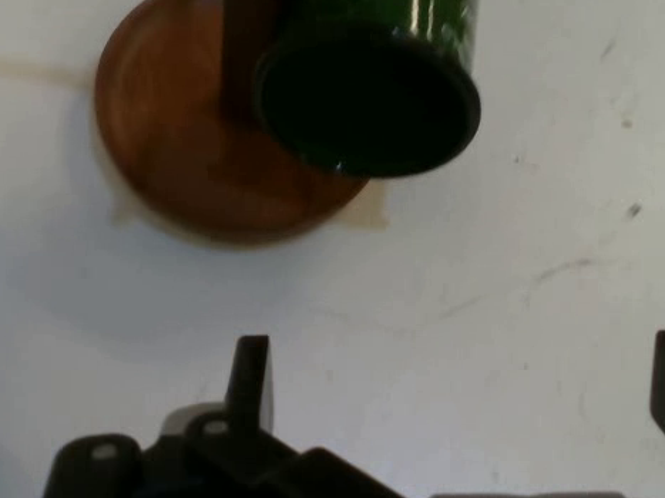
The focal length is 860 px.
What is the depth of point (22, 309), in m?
0.396
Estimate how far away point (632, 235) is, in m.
0.436
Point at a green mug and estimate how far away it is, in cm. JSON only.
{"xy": [366, 93], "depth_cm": 35.7}
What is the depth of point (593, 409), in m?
0.397
